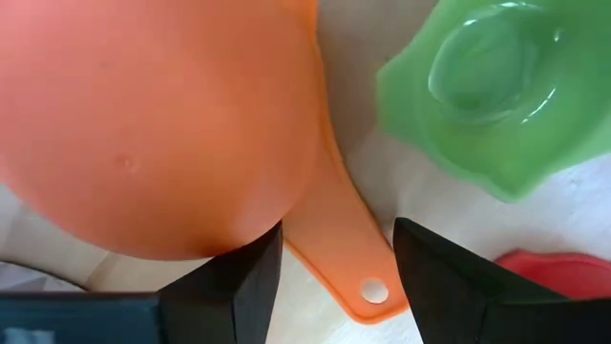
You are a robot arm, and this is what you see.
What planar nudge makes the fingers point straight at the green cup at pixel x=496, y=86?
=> Right by 4.1 centimeters / up by 5.0 centimeters
